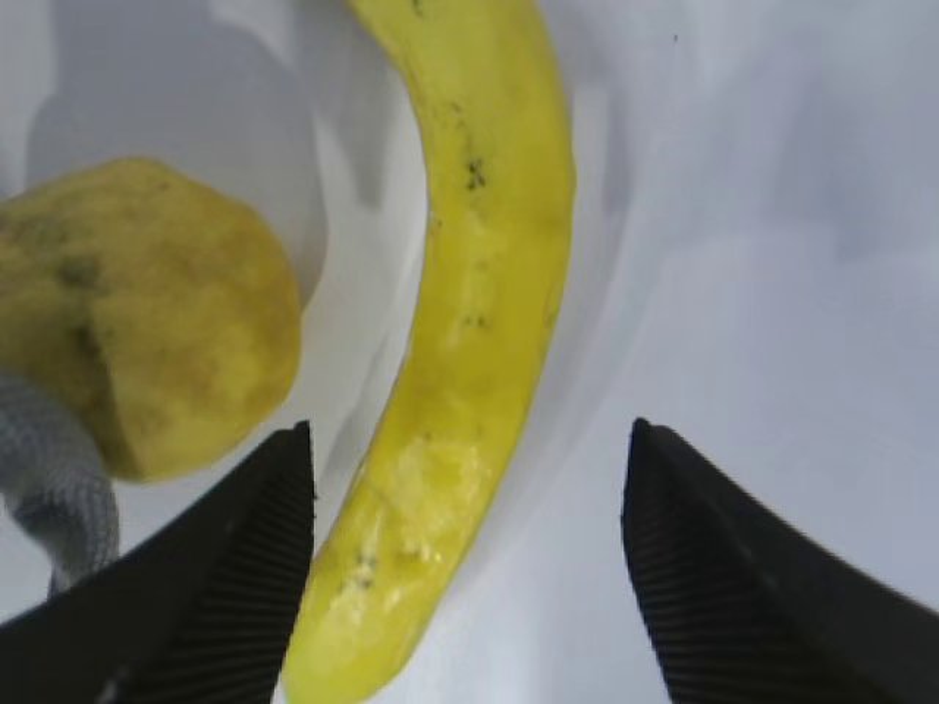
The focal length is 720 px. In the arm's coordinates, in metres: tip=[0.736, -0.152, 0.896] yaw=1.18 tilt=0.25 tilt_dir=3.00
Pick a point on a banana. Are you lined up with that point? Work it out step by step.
Banana: at (461, 323)
Spot straight below the gripper: (474, 397)
Offset right in the picture ≈ -0.004 m
Offset up in the picture ≈ 0.017 m
Picture right, in the arm's axes = (cos(yaw), sin(yaw)) = (cos(1.18), sin(1.18)) = (0.381, 0.925)
Picture up, in the arm's axes = (-sin(yaw), cos(yaw)) = (-0.925, 0.381)
Move = offset right × picture right + offset up × picture up = -0.004 × (0.381, 0.925) + 0.017 × (-0.925, 0.381) = (-0.017, 0.003) m
Goal = tip + move = (0.736, -0.152) + (-0.017, 0.003) = (0.719, -0.149) m
Distance to move = √((-0.017)² + 0.003²) = 0.017 m
Lined up (within 0.02 m)? 0.017 < 0.02, so yes
